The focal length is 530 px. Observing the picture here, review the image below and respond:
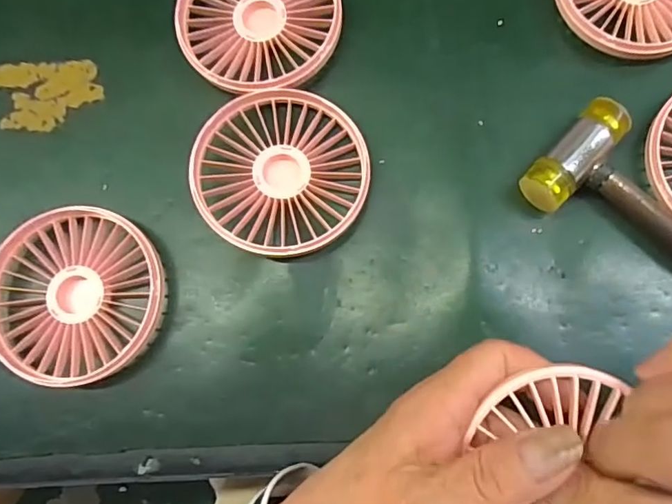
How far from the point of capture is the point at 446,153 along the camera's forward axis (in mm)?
278

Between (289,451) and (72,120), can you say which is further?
(72,120)

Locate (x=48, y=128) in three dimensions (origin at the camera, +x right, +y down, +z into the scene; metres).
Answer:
(-0.158, -0.068, 0.312)

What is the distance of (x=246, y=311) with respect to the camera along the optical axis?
0.907 ft

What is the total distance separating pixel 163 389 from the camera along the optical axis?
27.8 cm

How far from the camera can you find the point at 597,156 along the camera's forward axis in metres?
0.250

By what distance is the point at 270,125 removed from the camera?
28.9 cm

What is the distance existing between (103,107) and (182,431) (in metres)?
0.183

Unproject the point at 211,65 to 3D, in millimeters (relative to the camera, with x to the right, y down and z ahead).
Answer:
(-66, -101, 297)

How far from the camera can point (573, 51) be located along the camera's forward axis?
0.934 ft

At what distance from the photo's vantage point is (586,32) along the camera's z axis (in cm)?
27.0

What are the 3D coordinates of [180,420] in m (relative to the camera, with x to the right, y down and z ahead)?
(-0.077, 0.085, 0.272)

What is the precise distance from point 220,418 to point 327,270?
9.2 cm

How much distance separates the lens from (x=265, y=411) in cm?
26.6

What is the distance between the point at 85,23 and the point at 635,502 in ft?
1.177

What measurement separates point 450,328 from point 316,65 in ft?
0.516

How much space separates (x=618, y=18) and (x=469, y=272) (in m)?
0.160

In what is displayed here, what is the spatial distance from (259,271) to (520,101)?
0.545 feet

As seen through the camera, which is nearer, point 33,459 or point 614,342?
point 614,342

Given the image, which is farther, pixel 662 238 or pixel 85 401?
pixel 85 401

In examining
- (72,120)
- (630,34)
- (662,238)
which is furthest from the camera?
(72,120)

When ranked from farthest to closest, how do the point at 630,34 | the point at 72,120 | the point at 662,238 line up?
the point at 72,120 → the point at 630,34 → the point at 662,238

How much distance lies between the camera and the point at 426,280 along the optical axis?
0.878 feet
